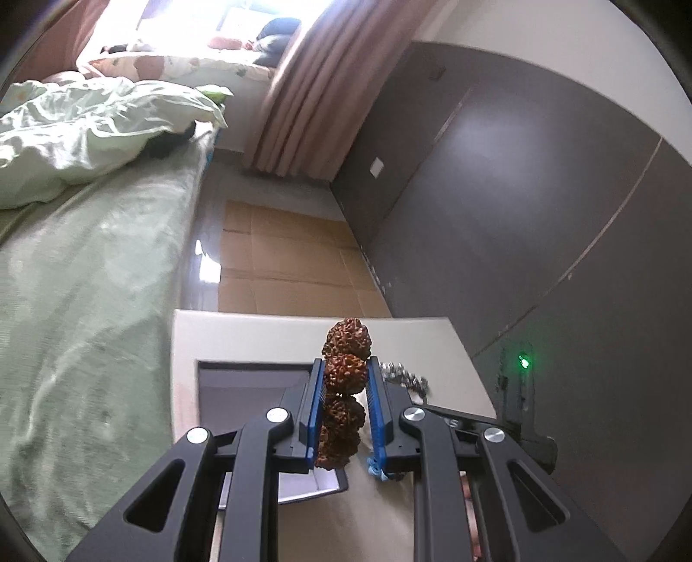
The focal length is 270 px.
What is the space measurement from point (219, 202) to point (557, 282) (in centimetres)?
138.3

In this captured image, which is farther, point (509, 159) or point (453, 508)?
point (509, 159)

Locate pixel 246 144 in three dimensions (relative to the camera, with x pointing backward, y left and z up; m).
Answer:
(-1.259, 0.564, 0.866)

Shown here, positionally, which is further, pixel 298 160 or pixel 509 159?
pixel 298 160

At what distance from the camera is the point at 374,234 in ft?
4.195

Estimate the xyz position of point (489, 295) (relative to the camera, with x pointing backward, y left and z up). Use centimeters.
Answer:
(-74.6, -44.9, 0.2)

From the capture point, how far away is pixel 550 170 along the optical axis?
1.765 ft

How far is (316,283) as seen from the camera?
106.3cm

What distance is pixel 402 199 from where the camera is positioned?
1.119m

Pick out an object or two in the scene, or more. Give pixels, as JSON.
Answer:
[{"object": "green-covered bed", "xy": [87, 281]}]

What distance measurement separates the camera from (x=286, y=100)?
1093mm

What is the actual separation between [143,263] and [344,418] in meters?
0.325

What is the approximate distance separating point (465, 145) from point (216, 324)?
100.0 cm

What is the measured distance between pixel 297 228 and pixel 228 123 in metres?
0.808

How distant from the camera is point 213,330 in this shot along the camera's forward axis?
10.38 inches

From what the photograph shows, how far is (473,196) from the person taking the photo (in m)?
0.796

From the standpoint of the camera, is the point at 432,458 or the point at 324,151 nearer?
the point at 432,458

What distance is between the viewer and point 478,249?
78.5cm
